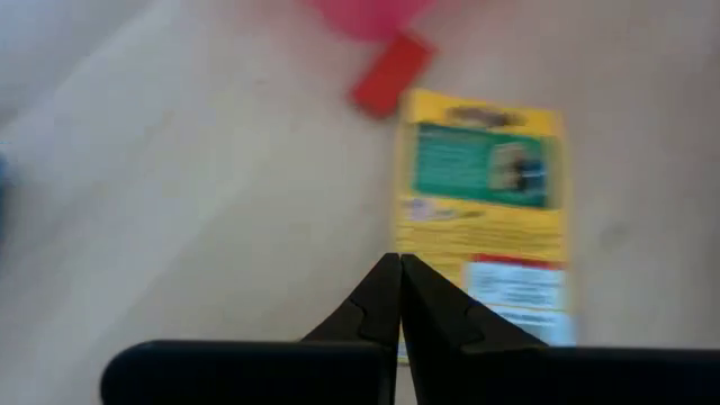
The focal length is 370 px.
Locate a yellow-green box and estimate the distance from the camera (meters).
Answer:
(486, 214), 0.167 meters

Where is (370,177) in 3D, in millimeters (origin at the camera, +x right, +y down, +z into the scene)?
(3, -14, 172)

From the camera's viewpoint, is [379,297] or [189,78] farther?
[189,78]

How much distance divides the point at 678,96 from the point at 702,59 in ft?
0.094

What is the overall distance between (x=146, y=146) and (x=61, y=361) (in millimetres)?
95

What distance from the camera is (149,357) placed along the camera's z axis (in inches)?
1.38

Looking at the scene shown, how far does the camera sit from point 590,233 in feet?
0.566

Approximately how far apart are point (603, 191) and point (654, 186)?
2.8cm

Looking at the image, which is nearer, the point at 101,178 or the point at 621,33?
the point at 101,178

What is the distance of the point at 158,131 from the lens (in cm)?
17.0

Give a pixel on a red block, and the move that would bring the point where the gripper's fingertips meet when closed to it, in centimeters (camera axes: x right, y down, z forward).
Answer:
[390, 72], offset (0.4, -8.6, 7.2)

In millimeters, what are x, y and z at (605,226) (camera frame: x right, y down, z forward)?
(117, 10, 174)

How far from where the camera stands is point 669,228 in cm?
17.6

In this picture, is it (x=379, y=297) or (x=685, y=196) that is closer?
(x=379, y=297)

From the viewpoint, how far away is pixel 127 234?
0.519 feet

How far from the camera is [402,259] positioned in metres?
0.101

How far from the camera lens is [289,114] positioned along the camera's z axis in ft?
0.577

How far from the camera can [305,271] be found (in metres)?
0.160

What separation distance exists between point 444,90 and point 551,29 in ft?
0.239
